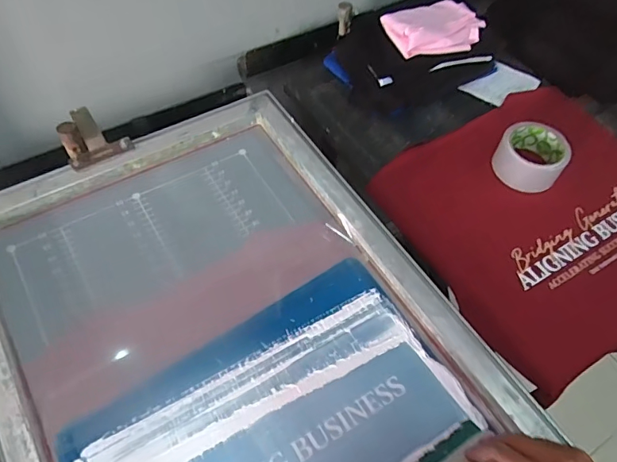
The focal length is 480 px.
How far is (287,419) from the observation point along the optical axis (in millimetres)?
496

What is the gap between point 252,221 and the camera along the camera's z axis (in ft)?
2.078

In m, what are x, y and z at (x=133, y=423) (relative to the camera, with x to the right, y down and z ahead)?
(-0.178, 0.196, 0.490)

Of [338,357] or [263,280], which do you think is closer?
[338,357]

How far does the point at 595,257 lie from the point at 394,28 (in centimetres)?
42.8

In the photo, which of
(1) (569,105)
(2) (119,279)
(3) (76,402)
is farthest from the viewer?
(1) (569,105)

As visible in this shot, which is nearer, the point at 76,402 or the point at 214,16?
the point at 76,402

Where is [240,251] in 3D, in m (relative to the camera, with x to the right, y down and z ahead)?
(-0.086, 0.026, 0.610)

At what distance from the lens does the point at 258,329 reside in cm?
54.9

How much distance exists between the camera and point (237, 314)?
1.837ft

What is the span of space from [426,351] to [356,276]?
12.2 cm

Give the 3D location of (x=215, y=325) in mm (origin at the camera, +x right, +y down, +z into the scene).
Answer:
(-106, 109, 552)

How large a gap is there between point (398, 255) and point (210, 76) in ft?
1.496

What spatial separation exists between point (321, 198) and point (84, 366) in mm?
342

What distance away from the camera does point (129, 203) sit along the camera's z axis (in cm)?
64.3

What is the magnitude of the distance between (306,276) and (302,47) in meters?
0.450

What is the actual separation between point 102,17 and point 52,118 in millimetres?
165

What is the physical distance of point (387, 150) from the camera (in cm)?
70.1

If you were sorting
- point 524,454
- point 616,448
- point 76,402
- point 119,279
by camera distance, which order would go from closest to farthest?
1. point 524,454
2. point 76,402
3. point 119,279
4. point 616,448

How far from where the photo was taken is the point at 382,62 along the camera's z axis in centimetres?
72.5

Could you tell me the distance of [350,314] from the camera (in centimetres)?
55.9

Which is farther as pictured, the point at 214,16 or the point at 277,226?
the point at 214,16

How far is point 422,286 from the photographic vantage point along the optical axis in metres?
0.551
